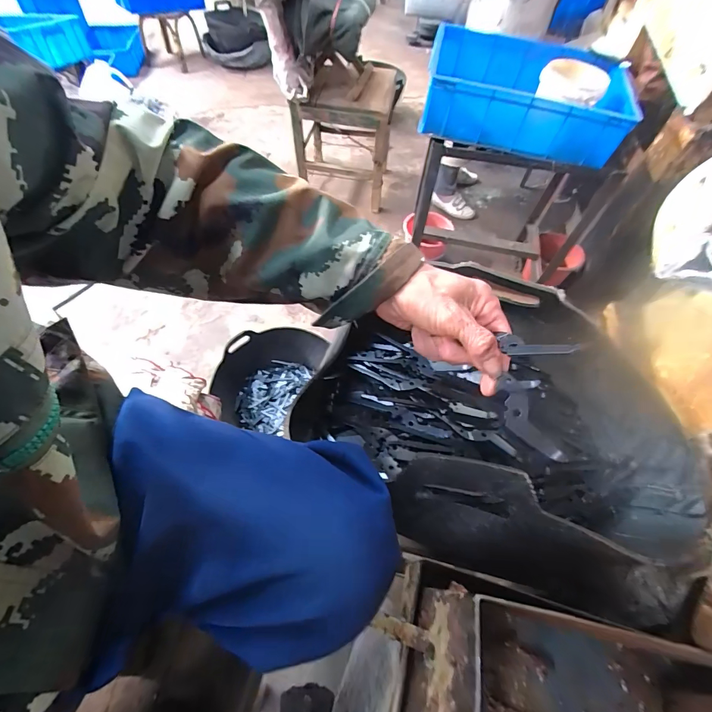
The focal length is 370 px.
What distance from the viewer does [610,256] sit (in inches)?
56.94

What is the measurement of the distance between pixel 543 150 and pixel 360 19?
0.881 m

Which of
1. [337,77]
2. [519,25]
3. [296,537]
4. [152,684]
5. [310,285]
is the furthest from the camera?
[337,77]

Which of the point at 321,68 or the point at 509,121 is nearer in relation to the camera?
the point at 509,121

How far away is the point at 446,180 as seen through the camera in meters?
1.828

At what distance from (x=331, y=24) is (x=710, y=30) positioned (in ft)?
4.856

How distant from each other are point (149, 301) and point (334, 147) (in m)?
1.378

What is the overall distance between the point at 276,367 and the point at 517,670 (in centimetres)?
105.3

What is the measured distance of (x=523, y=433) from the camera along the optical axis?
0.968 ft

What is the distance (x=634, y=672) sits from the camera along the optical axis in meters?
0.386

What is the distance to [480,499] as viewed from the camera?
351 mm

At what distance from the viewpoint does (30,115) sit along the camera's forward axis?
7.80 inches

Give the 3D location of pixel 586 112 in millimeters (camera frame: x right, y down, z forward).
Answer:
(576, -607, 931)

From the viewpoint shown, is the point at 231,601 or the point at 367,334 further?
the point at 367,334

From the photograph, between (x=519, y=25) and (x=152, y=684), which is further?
(x=519, y=25)

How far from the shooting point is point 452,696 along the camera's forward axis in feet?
0.854

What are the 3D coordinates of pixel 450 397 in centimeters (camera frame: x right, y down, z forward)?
(12.0, 5.3, 47.4)

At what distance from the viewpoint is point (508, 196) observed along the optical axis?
2.171 metres

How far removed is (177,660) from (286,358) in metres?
0.853

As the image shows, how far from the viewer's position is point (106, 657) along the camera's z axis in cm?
26.8

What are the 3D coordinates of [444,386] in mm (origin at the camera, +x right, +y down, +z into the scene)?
(116, 40, 490)

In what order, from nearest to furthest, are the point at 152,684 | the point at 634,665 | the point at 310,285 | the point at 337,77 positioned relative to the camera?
1. the point at 310,285
2. the point at 634,665
3. the point at 152,684
4. the point at 337,77

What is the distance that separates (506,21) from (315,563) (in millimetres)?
1778
